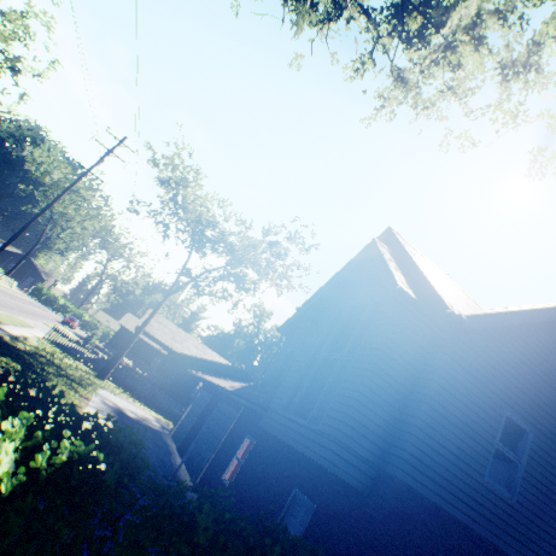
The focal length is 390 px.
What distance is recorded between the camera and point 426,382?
820cm

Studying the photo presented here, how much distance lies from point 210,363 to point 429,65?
33.0 m

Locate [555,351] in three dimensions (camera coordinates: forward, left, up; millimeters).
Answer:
(9495, -7236, -1895)

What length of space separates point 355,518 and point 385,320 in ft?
12.9

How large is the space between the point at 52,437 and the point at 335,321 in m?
9.12

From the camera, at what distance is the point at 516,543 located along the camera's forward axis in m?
8.20

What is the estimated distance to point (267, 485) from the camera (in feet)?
37.0

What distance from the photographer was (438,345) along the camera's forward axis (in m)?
8.58

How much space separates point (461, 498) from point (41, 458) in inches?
316

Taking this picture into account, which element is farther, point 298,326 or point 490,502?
point 298,326

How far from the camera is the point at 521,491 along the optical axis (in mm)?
8447

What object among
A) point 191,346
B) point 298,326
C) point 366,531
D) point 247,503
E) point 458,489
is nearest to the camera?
point 366,531

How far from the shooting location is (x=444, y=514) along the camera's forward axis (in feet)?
25.3

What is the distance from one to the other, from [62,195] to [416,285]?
789 inches

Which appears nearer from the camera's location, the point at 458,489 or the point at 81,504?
the point at 81,504

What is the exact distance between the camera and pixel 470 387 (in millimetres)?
8372

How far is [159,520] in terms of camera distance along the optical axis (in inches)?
129

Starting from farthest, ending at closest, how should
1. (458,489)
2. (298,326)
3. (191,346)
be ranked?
1. (191,346)
2. (298,326)
3. (458,489)

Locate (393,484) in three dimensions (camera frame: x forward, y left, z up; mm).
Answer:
(7418, -2226, -3842)

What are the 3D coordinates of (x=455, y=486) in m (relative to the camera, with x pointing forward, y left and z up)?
(7.88, -3.65, -4.20)

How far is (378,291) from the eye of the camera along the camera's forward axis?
1019 cm

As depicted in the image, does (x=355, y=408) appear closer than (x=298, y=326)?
Yes

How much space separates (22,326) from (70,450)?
3071 centimetres
